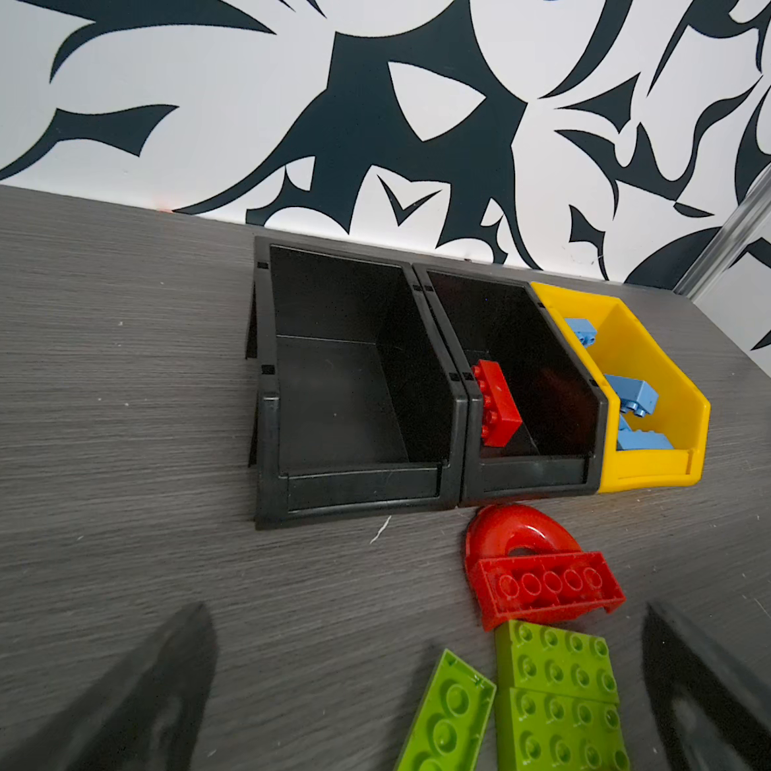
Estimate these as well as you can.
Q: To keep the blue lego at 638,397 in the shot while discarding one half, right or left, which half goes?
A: Left
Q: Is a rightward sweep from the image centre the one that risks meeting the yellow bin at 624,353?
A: Yes
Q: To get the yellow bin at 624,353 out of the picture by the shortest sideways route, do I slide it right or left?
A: Right
